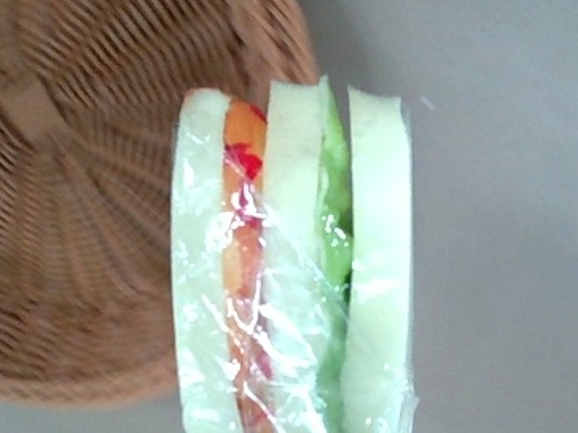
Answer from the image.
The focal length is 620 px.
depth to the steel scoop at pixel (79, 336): not in the image
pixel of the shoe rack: not in the image
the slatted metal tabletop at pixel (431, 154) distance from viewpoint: not in view
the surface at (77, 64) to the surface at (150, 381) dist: 16 centimetres
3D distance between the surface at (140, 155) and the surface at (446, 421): 23 centimetres
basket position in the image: (24, 120)
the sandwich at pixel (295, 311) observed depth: 11 centimetres
